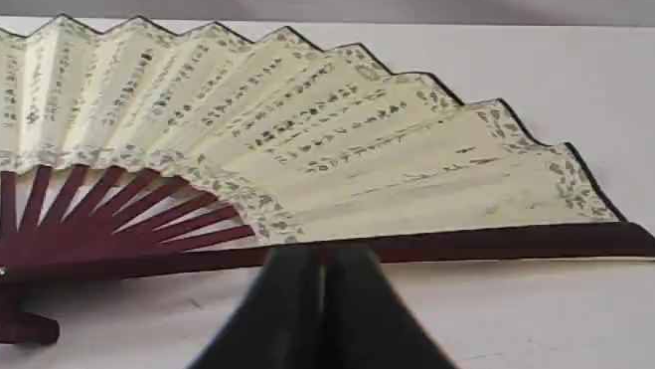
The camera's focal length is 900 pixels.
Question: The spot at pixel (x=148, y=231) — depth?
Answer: 17.0 inches

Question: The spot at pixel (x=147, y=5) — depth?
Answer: 56.2 inches

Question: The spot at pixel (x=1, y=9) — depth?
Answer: 56.2 inches

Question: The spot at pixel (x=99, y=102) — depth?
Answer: 21.6 inches

